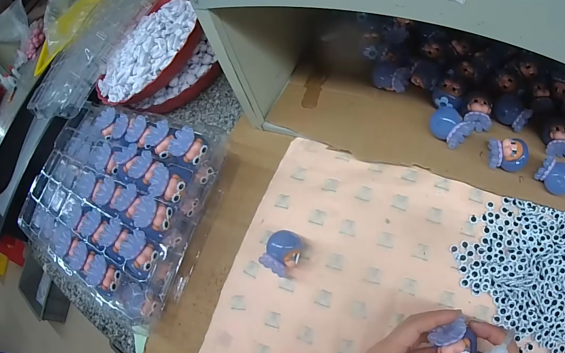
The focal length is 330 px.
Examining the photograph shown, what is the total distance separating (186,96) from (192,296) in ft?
1.000

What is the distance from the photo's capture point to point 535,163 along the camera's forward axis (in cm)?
32.2

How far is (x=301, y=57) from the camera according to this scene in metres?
0.500

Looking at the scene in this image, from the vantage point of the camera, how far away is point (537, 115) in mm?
339

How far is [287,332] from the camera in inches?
13.28

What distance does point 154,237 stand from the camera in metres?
0.352

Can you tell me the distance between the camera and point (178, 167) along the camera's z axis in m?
0.380

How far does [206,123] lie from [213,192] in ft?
0.446

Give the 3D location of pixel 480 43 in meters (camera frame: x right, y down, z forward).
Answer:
(0.277, -0.212, 0.395)

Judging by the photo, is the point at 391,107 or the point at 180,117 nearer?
the point at 391,107

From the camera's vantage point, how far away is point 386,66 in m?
0.422

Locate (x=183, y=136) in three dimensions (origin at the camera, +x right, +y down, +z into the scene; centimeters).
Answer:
(-11.8, -4.8, 37.3)

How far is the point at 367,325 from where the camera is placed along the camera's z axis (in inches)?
12.38

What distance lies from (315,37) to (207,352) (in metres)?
0.487

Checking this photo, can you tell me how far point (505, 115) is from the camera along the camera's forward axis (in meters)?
0.346

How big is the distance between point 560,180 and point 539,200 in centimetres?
3.9

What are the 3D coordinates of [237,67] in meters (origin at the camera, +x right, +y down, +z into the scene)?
(-0.057, -0.125, 0.364)

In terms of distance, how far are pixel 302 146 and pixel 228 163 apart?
0.105m

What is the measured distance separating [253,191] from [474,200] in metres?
0.280
